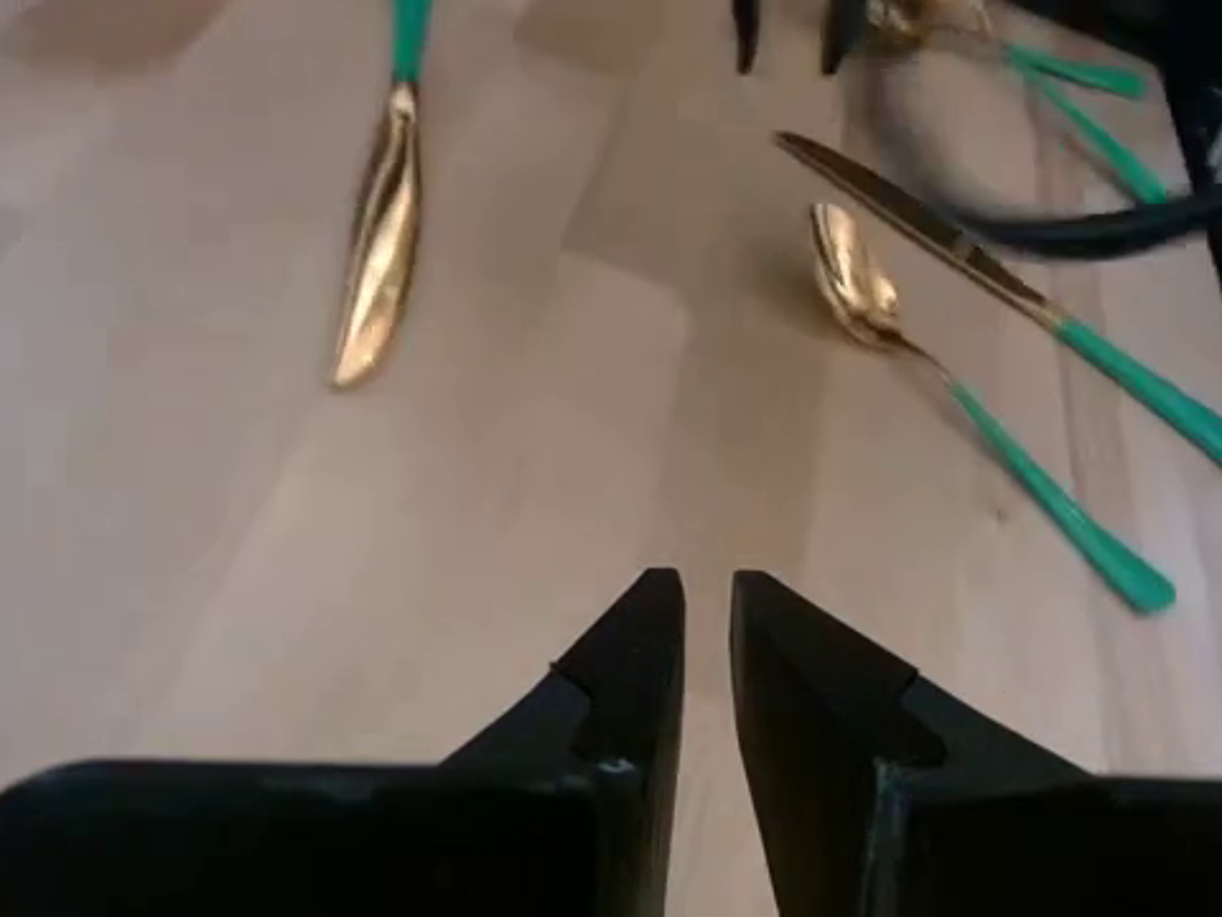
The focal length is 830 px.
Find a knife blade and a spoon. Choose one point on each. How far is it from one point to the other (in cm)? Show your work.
Knife blade: pixel (882, 194), depth ≈ 32.8 cm
Spoon: pixel (859, 291), depth ≈ 28.4 cm
Difference across the image ≈ 5.3 cm
Depth difference = 32.8 - 28.4 = 4.4 cm
Straight-line distance = √(difference across the image² + depth difference²) = √(5.3² + 4.4²) = 6.9 cm
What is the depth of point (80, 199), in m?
0.230
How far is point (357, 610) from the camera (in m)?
0.192
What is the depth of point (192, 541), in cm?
19.0
